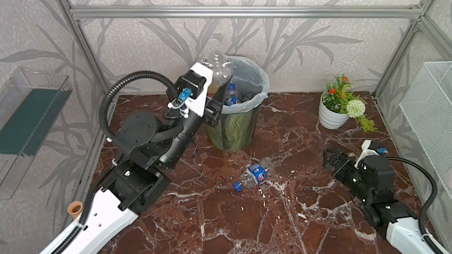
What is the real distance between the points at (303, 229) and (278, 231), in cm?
7.8
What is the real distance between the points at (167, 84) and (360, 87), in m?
1.094
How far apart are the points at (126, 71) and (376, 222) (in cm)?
103.7
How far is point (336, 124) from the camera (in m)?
1.077
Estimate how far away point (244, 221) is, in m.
0.879
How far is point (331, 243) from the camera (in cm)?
84.3
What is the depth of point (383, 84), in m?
1.206
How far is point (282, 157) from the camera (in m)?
1.028
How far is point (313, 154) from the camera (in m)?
1.042
